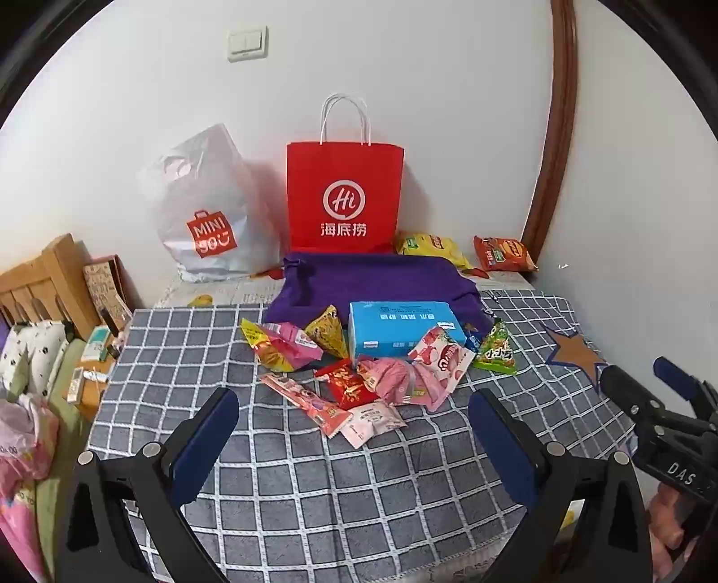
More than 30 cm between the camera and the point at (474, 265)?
yes
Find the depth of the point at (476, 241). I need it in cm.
70.9
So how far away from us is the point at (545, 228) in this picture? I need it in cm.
65.7
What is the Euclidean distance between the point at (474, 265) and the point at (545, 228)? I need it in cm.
28.3
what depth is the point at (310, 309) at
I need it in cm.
42.1
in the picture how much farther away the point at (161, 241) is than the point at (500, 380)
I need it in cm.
11.0
